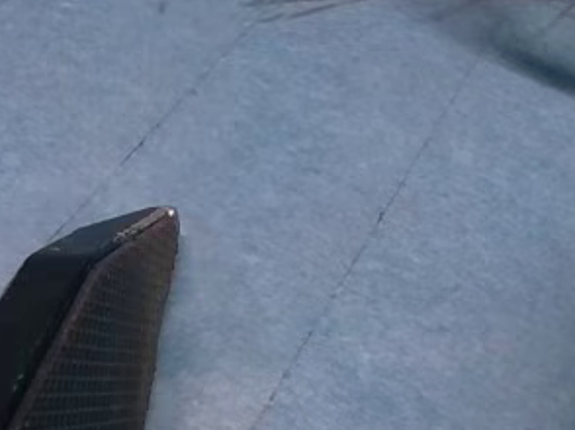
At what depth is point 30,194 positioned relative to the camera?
117 millimetres

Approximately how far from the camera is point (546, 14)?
0.498ft

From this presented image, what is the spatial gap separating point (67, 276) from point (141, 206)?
0.039 m

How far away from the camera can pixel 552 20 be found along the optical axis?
0.496ft

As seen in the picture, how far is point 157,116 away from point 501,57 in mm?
66

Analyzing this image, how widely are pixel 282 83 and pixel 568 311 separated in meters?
0.061

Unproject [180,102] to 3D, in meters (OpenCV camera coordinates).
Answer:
(-0.018, -0.019, 0.130)

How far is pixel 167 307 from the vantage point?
0.359 feet

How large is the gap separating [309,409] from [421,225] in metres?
0.034

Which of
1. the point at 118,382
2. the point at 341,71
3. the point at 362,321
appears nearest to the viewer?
the point at 118,382

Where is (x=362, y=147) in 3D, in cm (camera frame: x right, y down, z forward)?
(1.3, -1.1, 12.8)

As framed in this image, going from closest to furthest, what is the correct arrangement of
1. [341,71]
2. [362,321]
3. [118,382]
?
[118,382], [362,321], [341,71]

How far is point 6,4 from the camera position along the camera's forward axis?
13.8cm

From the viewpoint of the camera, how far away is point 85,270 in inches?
3.16

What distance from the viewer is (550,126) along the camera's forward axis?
0.135 m

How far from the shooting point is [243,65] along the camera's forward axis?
0.136 metres

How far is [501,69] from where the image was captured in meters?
0.142

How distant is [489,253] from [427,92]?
0.110ft

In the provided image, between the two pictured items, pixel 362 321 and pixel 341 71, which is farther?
pixel 341 71

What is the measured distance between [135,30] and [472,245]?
0.070 meters

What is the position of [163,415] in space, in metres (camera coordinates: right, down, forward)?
(-0.015, 0.025, 0.101)

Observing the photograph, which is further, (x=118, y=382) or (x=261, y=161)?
(x=261, y=161)
